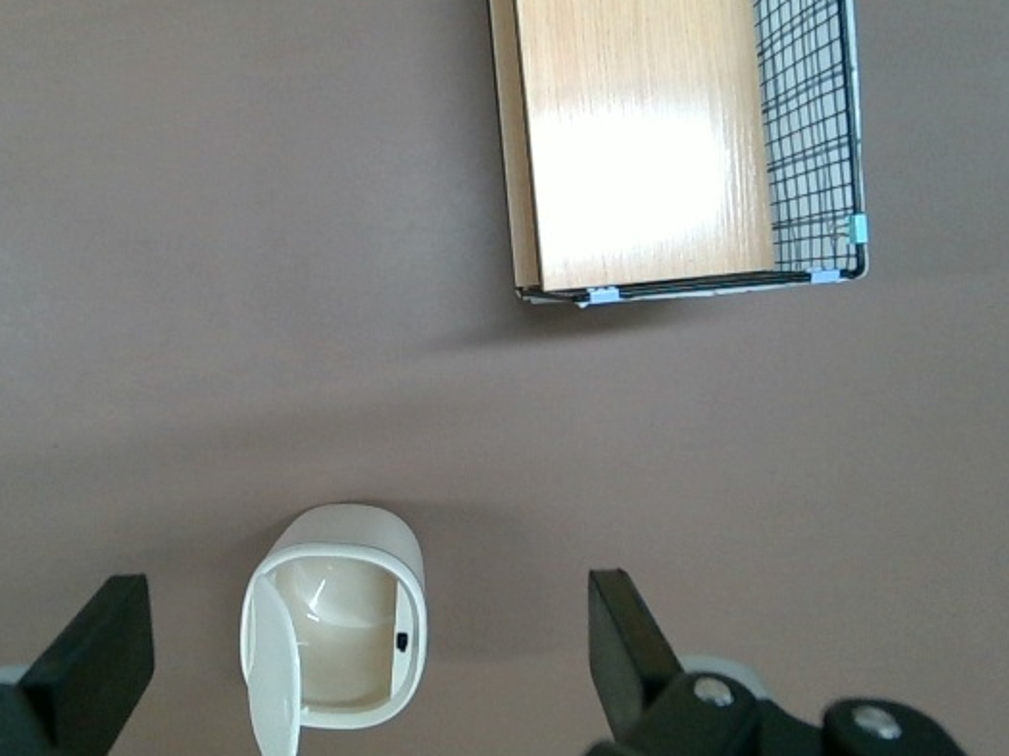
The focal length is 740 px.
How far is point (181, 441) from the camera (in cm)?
65.9
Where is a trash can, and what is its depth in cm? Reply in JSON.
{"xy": [333, 639], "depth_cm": 61.2}
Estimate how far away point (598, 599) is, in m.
0.13
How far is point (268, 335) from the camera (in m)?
0.66
